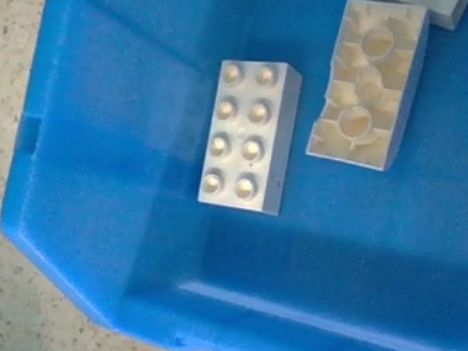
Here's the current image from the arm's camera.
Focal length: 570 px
<question>If the arm was aimed at the studs-up brick at (248,137) but stopped at the flipped brick at (368,104), on which side of its target did it miss, right or left?</question>
<answer>right</answer>
<question>If the flipped brick at (368,104) and the studs-up brick at (248,137) got mixed up and traded places, where would the studs-up brick at (248,137) sit relative to the flipped brick at (368,104) afterward, left or right?</question>
<answer>right</answer>
